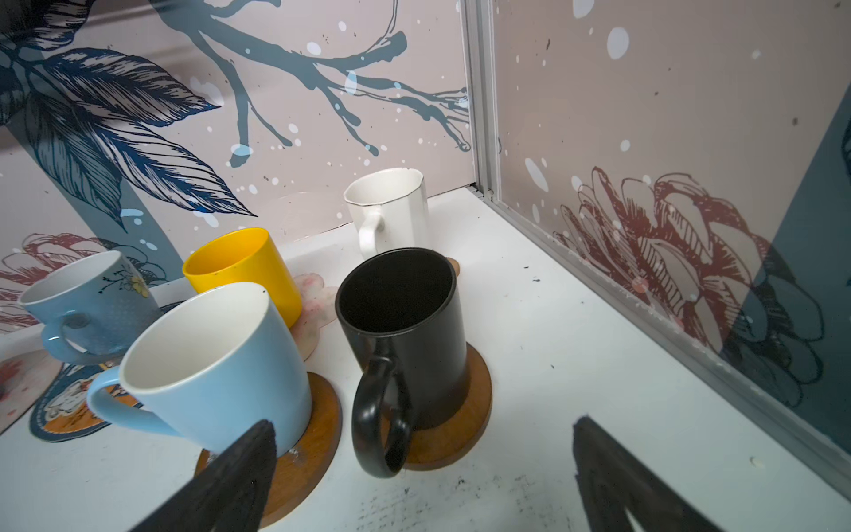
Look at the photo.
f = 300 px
Measured sideways from the fingers, the position of the brown disc near (474, 405) is 4 cm to the right.
For the fingertips to be even with the brown disc near (474, 405), the arm must advance 9 cm.
